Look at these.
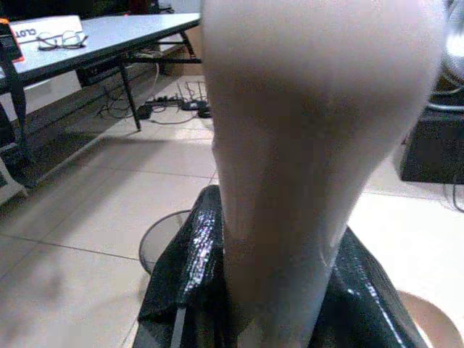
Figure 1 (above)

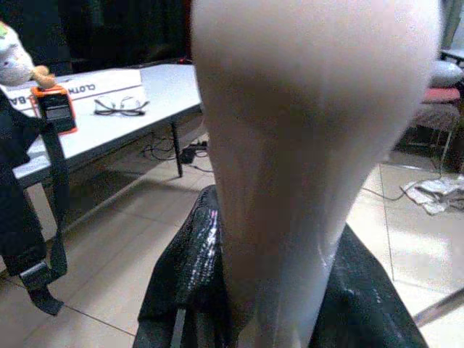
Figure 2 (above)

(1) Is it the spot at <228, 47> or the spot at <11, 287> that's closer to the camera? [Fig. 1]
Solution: The spot at <228, 47>.
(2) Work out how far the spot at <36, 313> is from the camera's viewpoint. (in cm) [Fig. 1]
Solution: 84 centimetres.
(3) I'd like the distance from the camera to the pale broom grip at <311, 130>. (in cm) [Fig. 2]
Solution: 5 centimetres.
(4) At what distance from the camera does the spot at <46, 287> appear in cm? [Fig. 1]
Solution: 90 centimetres.
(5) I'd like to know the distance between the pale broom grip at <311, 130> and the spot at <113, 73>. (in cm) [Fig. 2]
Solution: 99 centimetres.
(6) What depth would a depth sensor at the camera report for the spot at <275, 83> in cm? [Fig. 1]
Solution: 5 centimetres.
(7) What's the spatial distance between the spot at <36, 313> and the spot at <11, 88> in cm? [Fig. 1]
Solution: 66 centimetres.
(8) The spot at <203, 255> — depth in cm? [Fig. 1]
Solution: 6 centimetres.
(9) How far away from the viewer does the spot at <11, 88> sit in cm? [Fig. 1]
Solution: 51 centimetres.
